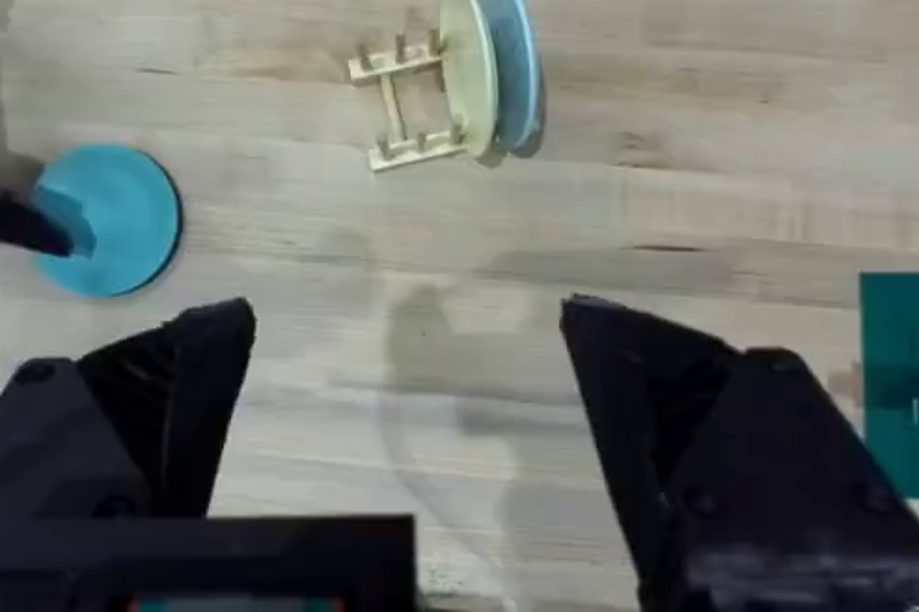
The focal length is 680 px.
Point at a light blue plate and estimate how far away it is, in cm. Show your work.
Location: (103, 193)
Edge pixels: (106, 144), (106, 295)
Apparent size = 295 − 144 = 151 px
True size ≈ 11.4 cm
Distance from the camera = focal length × true size / apparent size = 680 × 11.4 / 151 = 51.3 cm
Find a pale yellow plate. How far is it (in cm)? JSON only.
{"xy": [466, 49], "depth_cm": 43.7}
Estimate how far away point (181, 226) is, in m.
0.52
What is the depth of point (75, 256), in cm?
51.2
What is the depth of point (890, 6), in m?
0.50
